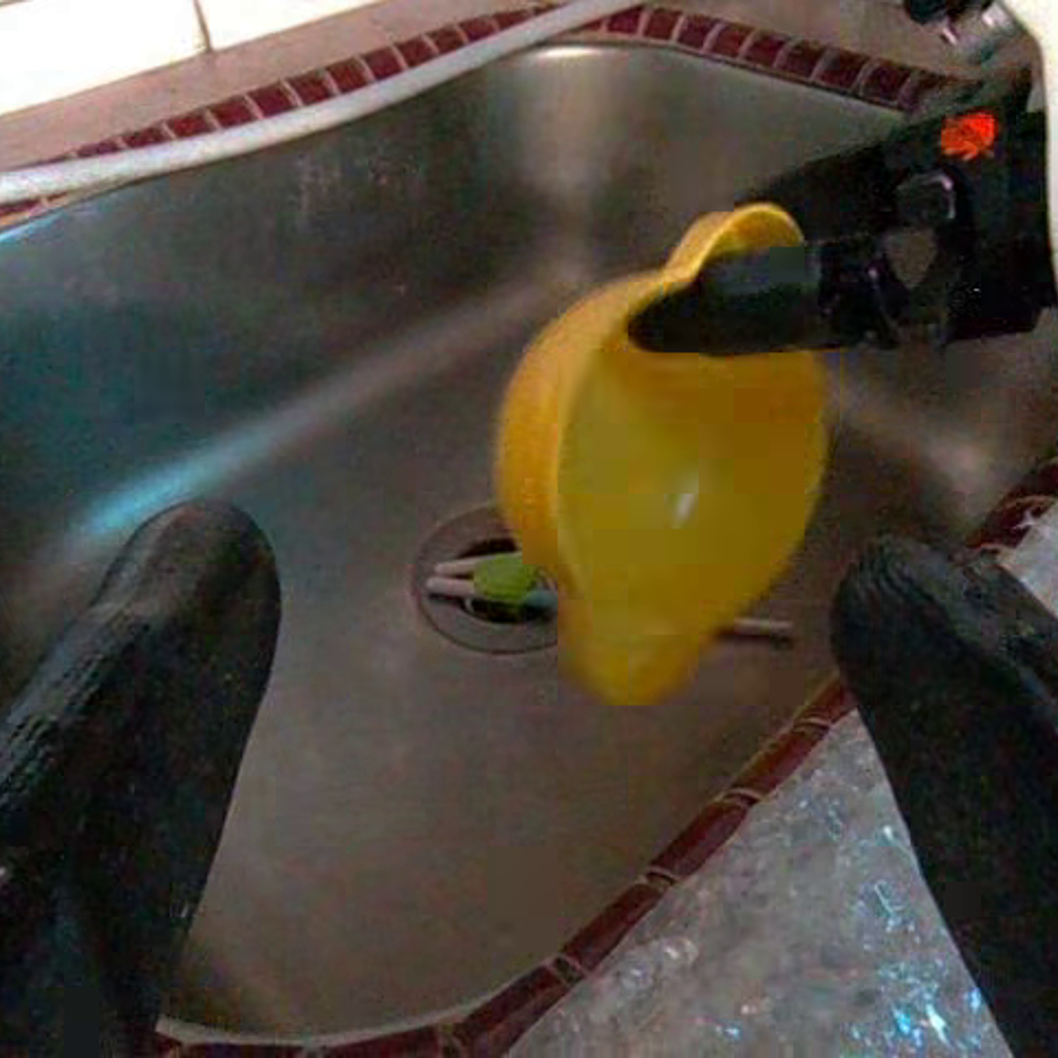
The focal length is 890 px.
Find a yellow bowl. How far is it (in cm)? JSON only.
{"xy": [660, 474], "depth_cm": 27.5}
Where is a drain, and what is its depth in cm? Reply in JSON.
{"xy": [479, 627], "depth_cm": 37.3}
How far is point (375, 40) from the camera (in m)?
0.422
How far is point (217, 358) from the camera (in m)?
0.400
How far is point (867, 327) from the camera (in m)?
0.214
